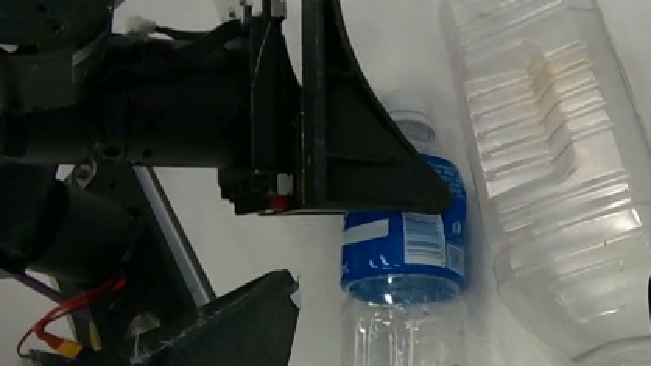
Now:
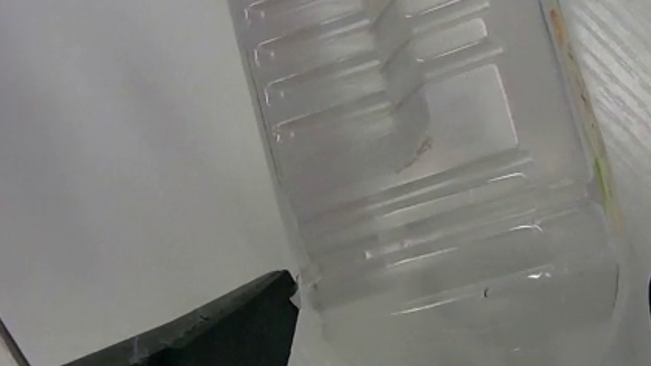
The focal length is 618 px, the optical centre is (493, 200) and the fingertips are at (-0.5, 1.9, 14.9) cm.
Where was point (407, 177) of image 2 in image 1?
[562, 187]
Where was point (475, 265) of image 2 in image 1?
[600, 230]
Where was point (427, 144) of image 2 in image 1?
[573, 170]
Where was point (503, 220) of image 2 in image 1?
[616, 206]
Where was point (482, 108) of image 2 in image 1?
[603, 151]
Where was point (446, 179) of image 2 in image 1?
[583, 187]
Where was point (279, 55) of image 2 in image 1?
[490, 136]
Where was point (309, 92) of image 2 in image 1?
[506, 154]
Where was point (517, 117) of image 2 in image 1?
[622, 156]
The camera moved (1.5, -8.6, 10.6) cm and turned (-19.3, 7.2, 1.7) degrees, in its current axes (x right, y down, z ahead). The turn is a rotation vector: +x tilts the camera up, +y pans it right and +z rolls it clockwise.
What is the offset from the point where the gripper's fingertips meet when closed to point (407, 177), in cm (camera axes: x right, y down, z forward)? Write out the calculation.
In image 1: (562, 187)
Lens distortion: small
Without the rotation = (562, 187) rotated by (19.3, -7.2, -1.7) degrees = (482, -32)
Disparity in y = -32 − 177 = -209 px
Pixels from centre = -32 − 200 = -232 px
Depth = (focal length × move down − pixels from centre × move ahead) / disparity = (618 × (-8.6) − (-232) × 10.6) / (-209) = (-5314.8 − (-2459.2)) / (-209) = -2855.6 / (-209) = 13.7 cm
Right of the camera = (x − centre x) × depth / focal length = (407 − 493) × 13.7 / 618 = -1.9 cm
Down from the camera = (y − centre y) × depth / focal length = (177 − 200) × 13.7 / 618 = -0.5 cm
Offset = (right, down, depth) − fingertips = (-1.9, -0.5, 13.7) − (-0.5, 1.9, 14.9) = (-1.4, -2.4, -1.2) cm
Between the fingers? no
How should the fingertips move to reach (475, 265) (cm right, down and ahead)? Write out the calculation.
In image 1: (600, 230)
Lens distortion: small
Without the rotation = (600, 230) rotated by (19.3, -7.2, -1.7) degrees = (521, 15)
Disparity in y = 15 − 265 = -250 px
Pixels from centre = 15 − 200 = -185 px
Depth = (focal length × move down − pixels from centre × move ahead) / disparity = (618 × (-8.6) − (-185) × 10.6) / (-250) = (-5314.8 − (-1961)) / (-250) = -3353.8 / (-250) = 13.4 cm
Right of the camera = (x − centre x) × depth / focal length = (475 − 493) × 13.4 / 618 = -0.4 cm
Down from the camera = (y − centre y) × depth / focal length = (265 − 200) × 13.4 / 618 = 1.4 cm
Offset = (right, down, depth) − fingertips = (-0.4, 1.4, 13.4) − (-0.5, 1.9, 14.9) = (0.1, -0.5, -1.5) cm
Between the fingers? maybe
